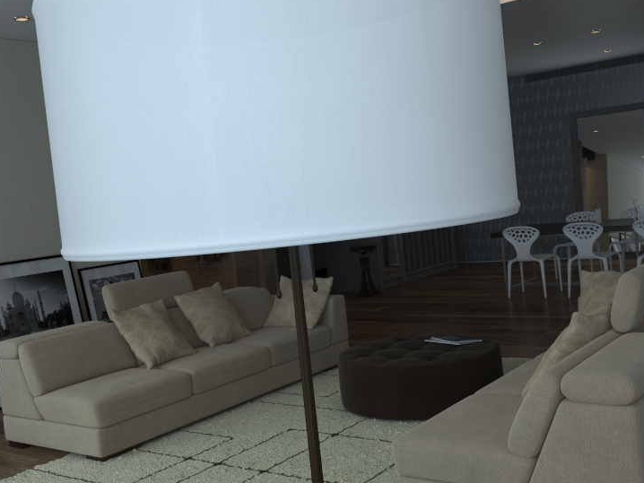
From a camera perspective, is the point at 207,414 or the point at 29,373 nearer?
the point at 29,373

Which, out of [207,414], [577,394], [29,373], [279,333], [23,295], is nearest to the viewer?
[577,394]

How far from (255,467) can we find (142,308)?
1795mm

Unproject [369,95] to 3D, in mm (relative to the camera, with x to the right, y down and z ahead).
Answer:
(54, -169, 919)

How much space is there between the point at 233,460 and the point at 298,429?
575 mm

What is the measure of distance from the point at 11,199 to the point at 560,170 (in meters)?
8.91

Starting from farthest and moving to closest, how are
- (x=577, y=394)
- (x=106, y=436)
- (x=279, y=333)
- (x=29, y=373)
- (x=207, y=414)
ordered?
(x=279, y=333), (x=207, y=414), (x=29, y=373), (x=106, y=436), (x=577, y=394)

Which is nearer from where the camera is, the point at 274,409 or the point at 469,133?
the point at 469,133

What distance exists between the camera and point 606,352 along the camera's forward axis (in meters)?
3.09

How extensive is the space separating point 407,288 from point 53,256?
5624 mm

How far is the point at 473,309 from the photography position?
28.7 ft

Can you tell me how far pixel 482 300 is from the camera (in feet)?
30.6

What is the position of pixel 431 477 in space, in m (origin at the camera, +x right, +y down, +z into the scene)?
(0.44, 0.95, 3.24)

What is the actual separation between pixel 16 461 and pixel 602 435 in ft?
11.5

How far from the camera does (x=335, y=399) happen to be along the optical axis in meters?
5.44

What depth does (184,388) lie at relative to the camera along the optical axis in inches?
198

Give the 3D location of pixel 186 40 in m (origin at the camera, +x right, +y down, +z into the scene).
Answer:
(-0.16, -0.23, 0.90)

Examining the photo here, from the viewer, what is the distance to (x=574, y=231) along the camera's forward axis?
9.29 meters

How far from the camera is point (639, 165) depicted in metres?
11.9

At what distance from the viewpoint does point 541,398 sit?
2.91 meters

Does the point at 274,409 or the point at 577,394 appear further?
the point at 274,409

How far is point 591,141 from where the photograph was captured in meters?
12.3

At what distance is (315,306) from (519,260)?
12.2ft
